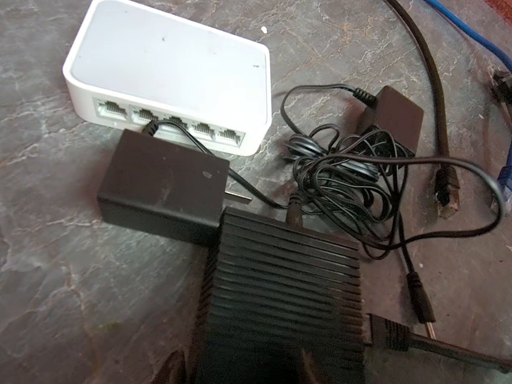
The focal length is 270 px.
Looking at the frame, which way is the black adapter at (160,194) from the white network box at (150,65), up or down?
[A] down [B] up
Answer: [A]
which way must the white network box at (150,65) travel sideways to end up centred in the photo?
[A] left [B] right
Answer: [B]
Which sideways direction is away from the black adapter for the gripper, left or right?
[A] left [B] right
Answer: [B]
